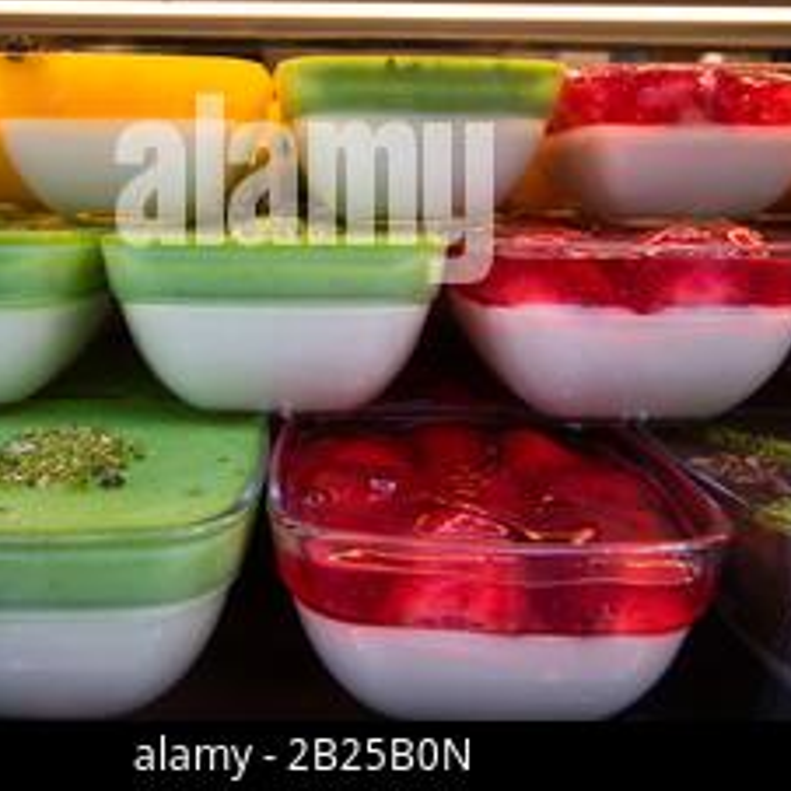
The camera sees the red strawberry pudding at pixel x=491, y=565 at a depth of 0.29 m.
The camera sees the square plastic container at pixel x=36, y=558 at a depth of 0.29 m.
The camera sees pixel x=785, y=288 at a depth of 0.34 m.
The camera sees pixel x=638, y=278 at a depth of 0.33 m.
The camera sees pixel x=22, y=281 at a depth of 0.34 m.
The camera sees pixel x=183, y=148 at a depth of 0.37 m.
